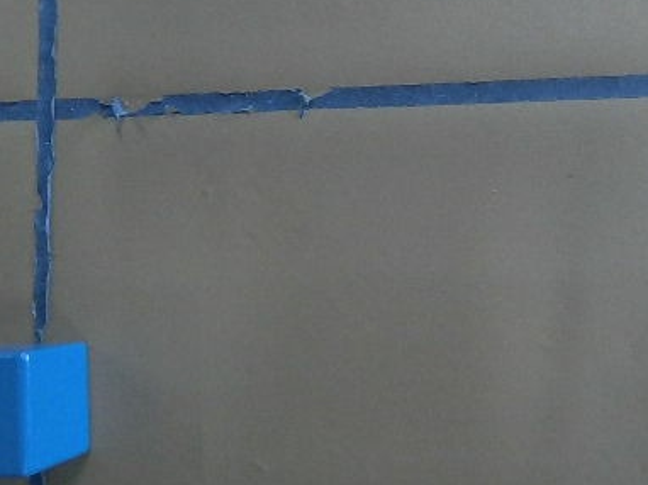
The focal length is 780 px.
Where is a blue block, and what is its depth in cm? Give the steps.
Location: (4, 411)
Opposite edges: (1, 349), (6, 476)
Span in the image = √((6 - 1)² + (476 - 349)²) = 127 px
True span ≈ 5.1 cm
Depth = focal length × true span / span in the image = 780 × 5.1 / 127 = 31.3 cm
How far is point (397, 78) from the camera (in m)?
0.352
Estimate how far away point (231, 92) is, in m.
0.362
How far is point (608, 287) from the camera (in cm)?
33.5
